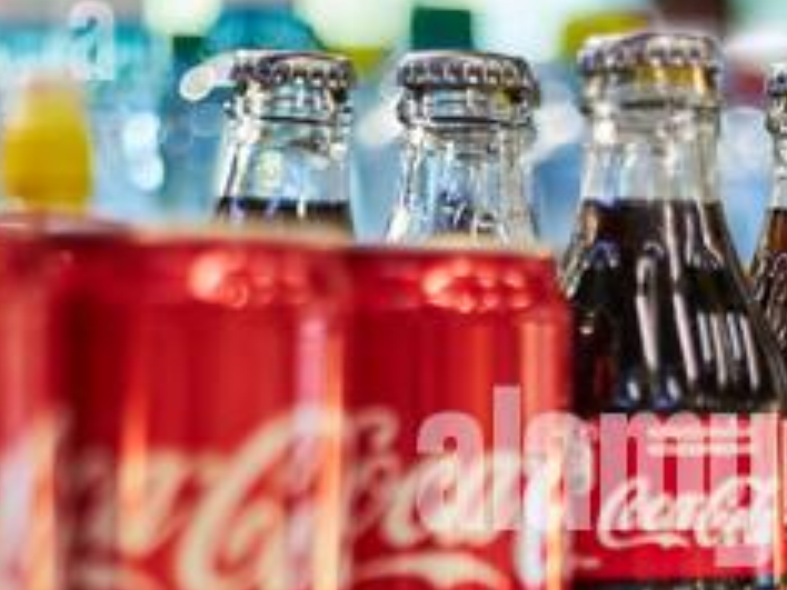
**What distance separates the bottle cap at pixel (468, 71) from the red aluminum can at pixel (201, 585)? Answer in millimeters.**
157 millimeters

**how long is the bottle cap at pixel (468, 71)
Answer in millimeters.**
29 millimeters

